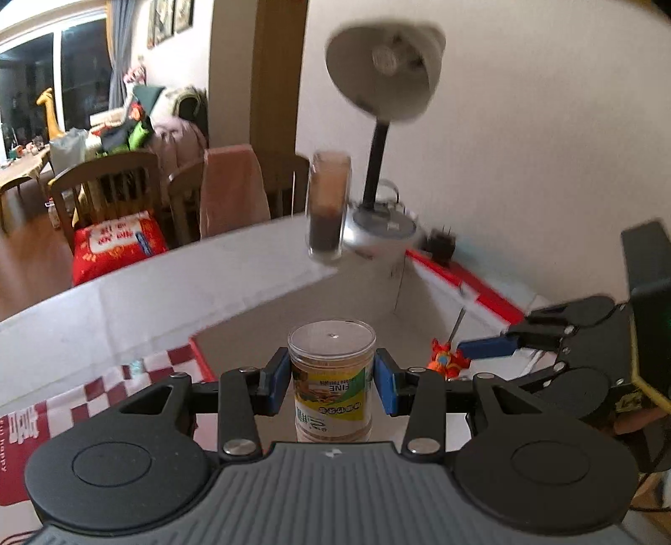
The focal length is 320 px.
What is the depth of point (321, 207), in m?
0.476
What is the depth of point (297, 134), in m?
1.041
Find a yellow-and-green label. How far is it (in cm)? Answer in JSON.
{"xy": [331, 377], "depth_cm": 12.0}
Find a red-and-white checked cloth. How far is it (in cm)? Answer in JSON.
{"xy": [139, 369], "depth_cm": 31.0}
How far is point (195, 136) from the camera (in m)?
1.535
